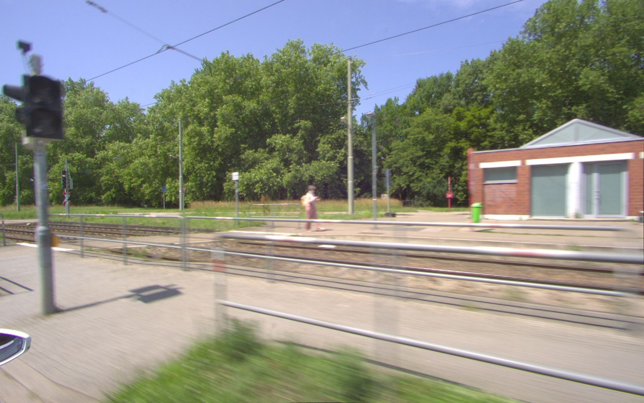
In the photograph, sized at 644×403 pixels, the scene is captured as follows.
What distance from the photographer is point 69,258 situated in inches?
308

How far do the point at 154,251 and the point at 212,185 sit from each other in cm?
3703

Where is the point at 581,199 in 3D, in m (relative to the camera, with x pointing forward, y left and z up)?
(14.56, -11.48, 0.36)

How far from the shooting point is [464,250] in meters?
8.75

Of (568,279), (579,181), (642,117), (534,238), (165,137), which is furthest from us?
(165,137)

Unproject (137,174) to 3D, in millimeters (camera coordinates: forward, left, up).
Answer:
(53365, 30038, 5194)

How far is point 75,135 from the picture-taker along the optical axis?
6642 centimetres

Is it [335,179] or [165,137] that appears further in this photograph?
[165,137]

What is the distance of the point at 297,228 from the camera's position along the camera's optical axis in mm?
14042

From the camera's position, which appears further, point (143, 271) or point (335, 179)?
point (335, 179)

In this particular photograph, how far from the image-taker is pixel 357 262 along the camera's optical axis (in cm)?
706

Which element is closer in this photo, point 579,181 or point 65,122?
point 65,122

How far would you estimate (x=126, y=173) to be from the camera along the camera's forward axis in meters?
52.0

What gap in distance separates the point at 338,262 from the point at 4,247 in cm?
1059

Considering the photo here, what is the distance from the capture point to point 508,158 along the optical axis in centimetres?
1593

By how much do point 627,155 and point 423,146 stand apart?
1102 inches

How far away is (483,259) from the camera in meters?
8.11

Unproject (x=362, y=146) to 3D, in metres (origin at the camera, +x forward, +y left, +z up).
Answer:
(44.36, -5.40, 7.93)

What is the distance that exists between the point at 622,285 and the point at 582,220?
10751 mm

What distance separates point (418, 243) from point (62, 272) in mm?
8790

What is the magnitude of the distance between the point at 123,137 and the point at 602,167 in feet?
251

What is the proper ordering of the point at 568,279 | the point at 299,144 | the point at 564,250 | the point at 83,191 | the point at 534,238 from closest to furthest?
the point at 568,279 < the point at 564,250 < the point at 534,238 < the point at 299,144 < the point at 83,191

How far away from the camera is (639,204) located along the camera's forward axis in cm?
1350
